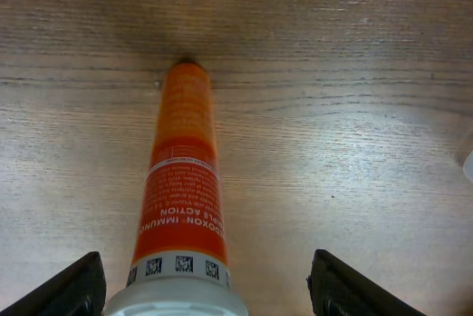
Q: Could you estimate how far the white cap seen at [178, 301] is from the fingertips of the gripper? (Unit: inches) Answer in JSON.
A: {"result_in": 1.4}
